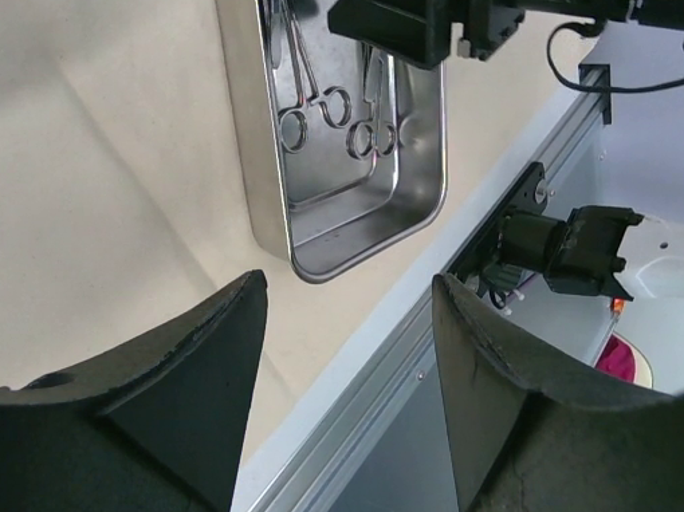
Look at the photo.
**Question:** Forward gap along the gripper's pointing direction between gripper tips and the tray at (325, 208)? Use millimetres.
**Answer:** About 163 millimetres, forward only.

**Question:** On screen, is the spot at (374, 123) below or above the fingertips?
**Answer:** The spot at (374, 123) appears above the fingertips in the image.

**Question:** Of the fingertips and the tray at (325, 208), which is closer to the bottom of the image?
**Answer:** The fingertips are closer to the bottom edge than the tray at (325, 208).

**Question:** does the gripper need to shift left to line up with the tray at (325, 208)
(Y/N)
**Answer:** Y

